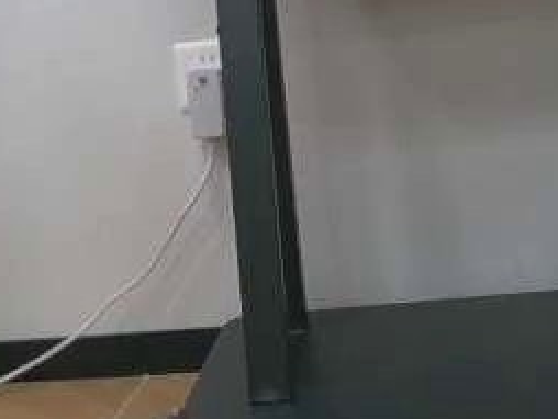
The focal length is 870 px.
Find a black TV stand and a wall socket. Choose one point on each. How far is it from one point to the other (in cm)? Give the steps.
Black TV stand: at (396, 398), depth ~ 80.1 cm
Wall socket: at (196, 58), depth ~ 108.6 cm
Offset across the image ~ 44.2 cm
Depth offset = 108.6 - 80.1 = 28.5 cm
Distance = sqrt(offset across the image**2 + depth offset**2) = sqrt(44.2**2 + 28.5**2) = 52.6 cm
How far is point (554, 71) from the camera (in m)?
1.072
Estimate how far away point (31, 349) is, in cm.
117.7
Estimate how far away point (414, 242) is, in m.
1.122
